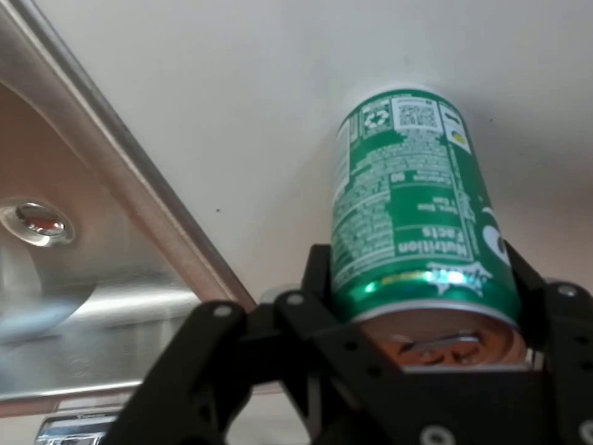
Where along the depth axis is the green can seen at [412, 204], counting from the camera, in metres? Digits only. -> 0.130
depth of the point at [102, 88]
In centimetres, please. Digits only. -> 19.4
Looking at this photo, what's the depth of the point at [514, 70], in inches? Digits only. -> 6.6
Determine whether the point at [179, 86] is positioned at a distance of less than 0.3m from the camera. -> yes
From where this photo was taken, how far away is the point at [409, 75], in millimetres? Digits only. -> 174
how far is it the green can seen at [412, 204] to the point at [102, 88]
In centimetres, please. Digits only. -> 14.1
